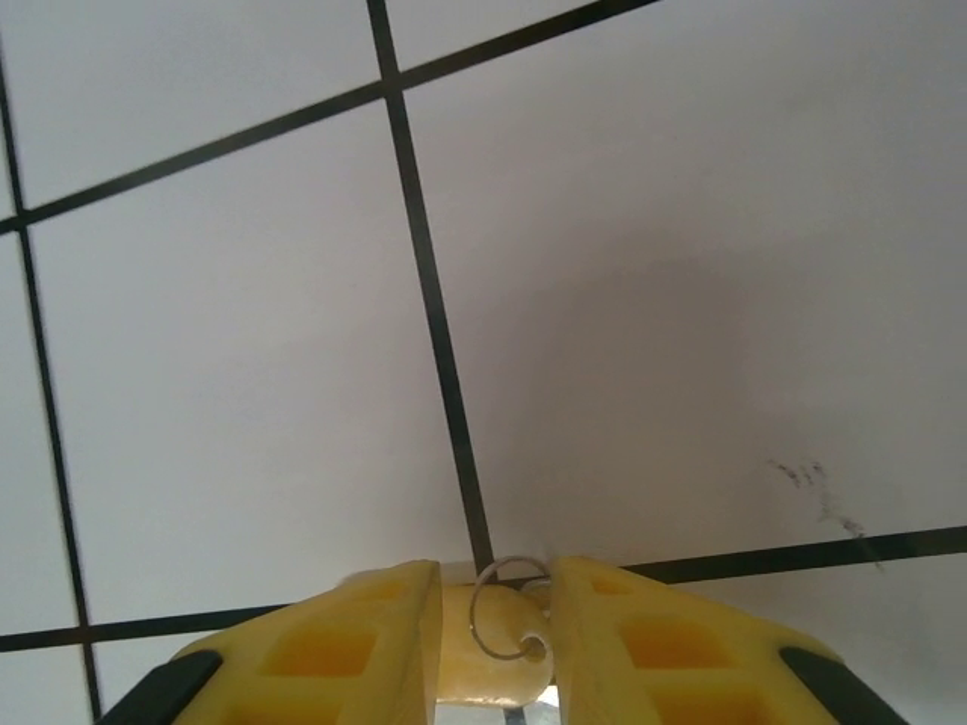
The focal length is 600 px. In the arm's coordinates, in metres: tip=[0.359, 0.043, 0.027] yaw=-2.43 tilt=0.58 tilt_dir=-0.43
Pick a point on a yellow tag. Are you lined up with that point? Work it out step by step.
Yellow tag: at (490, 644)
Where the gripper would land: (521, 560)
Gap right in the image ≈ -0.004 m
Gap up in the image ≈ -0.014 m
Image right, in the arm's axes = (cos(yaw), sin(yaw)) = (cos(-2.43), sin(-2.43)) = (-0.757, -0.653)
Image up, in the arm's axes = (-sin(yaw), cos(yaw)) = (0.653, -0.757)
Move = gap right × image right + gap up × image up = -0.004 × (-0.757, -0.653) + (-0.014) × (0.653, -0.757) = (-0.006, 0.013) m
New position = tip + move = (0.359, 0.043) + (-0.006, 0.013) = (0.353, 0.056) m
Distance to move = √((-0.006)² + 0.013²) = 0.014 m
Lined up (within 0.02 m)? 0.014 < 0.02, so yes
